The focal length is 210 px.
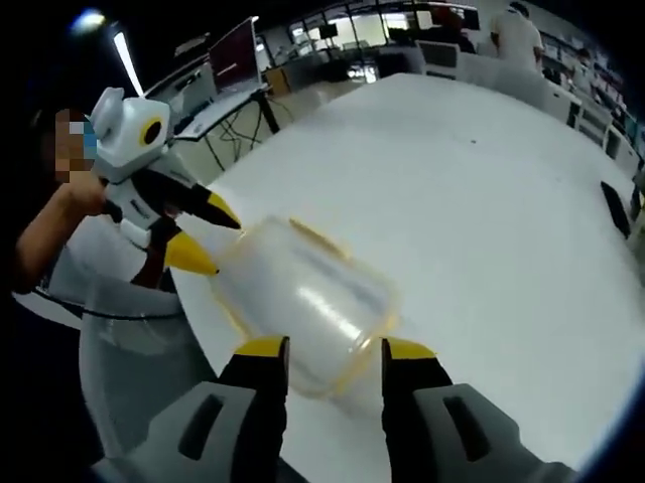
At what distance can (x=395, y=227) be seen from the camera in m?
0.26

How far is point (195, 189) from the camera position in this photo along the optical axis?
0.589 ft

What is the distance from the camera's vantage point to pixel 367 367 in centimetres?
17.9

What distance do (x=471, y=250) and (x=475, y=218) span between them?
2.04 inches

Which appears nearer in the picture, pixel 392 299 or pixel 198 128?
pixel 392 299

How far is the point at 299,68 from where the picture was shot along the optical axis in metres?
3.37

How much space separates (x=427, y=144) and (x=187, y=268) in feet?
1.38

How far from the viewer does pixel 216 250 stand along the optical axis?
328mm

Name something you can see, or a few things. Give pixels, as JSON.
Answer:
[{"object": "yellow latch", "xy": [317, 239]}, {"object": "container", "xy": [302, 297]}]

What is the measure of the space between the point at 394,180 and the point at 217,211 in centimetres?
25.2

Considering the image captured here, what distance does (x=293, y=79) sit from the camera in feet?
11.50

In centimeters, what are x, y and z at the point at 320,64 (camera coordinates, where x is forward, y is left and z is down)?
(342.5, 23.7, -393.8)

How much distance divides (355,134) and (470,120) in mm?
302

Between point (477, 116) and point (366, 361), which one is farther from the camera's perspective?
point (477, 116)

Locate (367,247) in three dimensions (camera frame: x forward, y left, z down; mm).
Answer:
(256, -43, 2)

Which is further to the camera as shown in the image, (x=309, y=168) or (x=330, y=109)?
(x=330, y=109)

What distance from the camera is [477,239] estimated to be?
0.22 metres

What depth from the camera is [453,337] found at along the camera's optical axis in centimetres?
17.2
